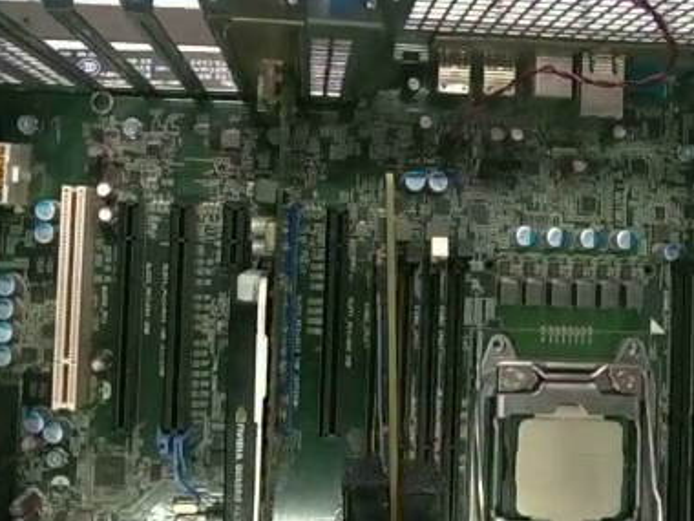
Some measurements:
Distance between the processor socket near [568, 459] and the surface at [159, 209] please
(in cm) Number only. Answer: 19.2
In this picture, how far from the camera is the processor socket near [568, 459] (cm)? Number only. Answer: 29.4
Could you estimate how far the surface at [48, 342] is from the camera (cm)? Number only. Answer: 28.8
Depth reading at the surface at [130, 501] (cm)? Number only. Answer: 29.2
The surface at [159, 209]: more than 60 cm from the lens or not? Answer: Nope.
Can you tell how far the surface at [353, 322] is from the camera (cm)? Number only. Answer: 29.4
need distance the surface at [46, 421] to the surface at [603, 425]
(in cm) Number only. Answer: 22.0
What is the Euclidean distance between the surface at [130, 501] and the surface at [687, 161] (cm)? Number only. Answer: 26.7
